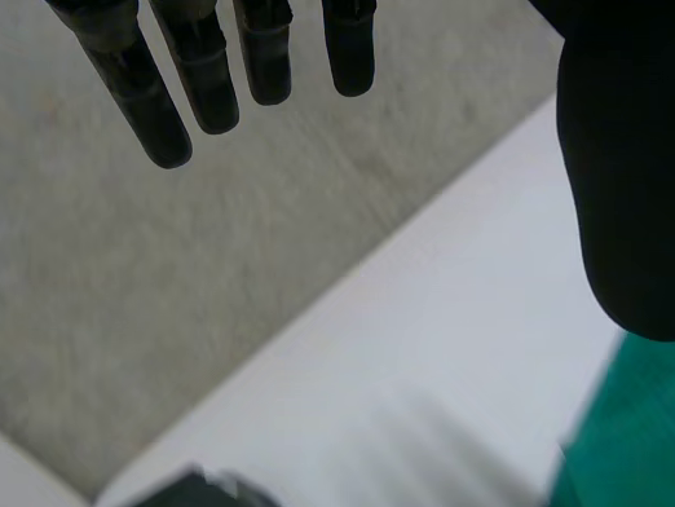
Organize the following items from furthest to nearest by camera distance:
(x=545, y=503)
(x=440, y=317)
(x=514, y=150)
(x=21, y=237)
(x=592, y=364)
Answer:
1. (x=514, y=150)
2. (x=21, y=237)
3. (x=440, y=317)
4. (x=592, y=364)
5. (x=545, y=503)

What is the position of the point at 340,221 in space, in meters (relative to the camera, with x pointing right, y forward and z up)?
(0.005, 0.747, 0.046)

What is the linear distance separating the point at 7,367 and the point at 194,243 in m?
0.27

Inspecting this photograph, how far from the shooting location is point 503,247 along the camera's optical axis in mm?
511

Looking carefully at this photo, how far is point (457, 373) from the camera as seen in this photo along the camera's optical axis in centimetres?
39.8

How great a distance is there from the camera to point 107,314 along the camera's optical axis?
670 mm

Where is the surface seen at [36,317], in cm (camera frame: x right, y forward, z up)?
(-37.5, 64.7, -8.0)

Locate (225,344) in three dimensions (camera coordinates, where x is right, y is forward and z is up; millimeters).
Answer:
(-157, 721, -129)

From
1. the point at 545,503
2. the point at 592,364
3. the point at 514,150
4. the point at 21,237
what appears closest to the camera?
the point at 545,503

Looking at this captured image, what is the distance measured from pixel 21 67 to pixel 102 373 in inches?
15.18

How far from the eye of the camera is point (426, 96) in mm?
760

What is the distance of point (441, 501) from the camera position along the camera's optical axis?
30.8 centimetres

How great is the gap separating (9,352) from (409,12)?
70.3 centimetres

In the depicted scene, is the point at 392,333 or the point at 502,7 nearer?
the point at 392,333

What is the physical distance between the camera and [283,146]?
708 mm

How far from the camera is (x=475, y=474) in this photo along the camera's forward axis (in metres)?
0.31

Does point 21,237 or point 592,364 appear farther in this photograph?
point 21,237

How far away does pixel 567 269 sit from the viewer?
1.356 ft

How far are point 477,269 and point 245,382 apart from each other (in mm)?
347

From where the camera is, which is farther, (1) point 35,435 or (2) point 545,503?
(1) point 35,435

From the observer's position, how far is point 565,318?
36.8 cm

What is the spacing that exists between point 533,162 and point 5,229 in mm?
656

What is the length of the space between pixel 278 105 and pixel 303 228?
17.2 cm
